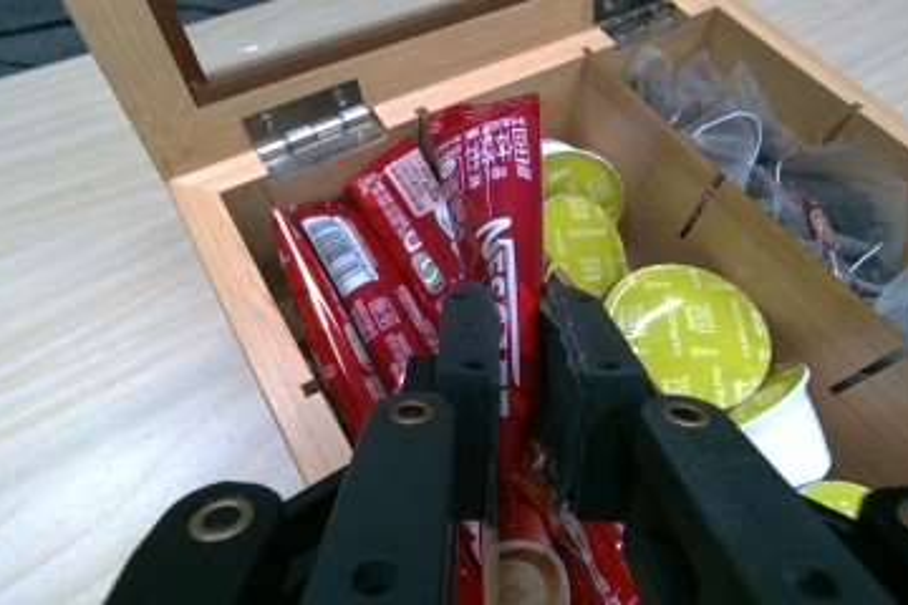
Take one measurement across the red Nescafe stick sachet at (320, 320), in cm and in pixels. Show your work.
Actual span: about 1.1 cm
Edge pixels: (303, 329), (342, 311)
Span in pixels = sqrt((342 - 303)^2 + (329 - 311)^2) = 43 px
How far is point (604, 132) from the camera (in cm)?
20.7
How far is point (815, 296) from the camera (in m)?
0.161
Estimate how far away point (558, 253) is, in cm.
18.4
